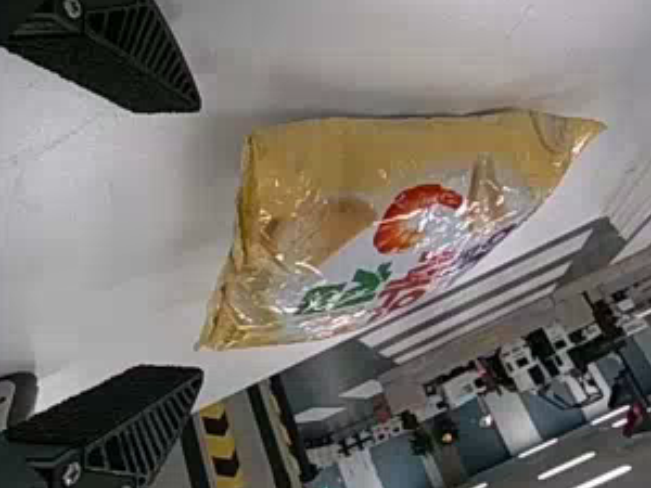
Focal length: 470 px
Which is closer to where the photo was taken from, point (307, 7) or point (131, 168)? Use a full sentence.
Between point (307, 7) and point (131, 168), the one closer to the camera is point (307, 7).
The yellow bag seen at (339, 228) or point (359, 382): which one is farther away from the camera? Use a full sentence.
When the yellow bag seen at (339, 228) and point (359, 382) are compared by camera distance, the farther is point (359, 382).
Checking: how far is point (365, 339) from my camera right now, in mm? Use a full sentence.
Relative to the camera, point (365, 339) sits at a depth of 4232 mm.
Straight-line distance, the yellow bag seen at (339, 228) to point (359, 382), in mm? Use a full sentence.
The actual distance between the yellow bag seen at (339, 228) and point (359, 382) is close to 6535 mm.
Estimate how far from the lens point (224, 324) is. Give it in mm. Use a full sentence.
The estimated depth of point (224, 324) from the camera is 276 mm.
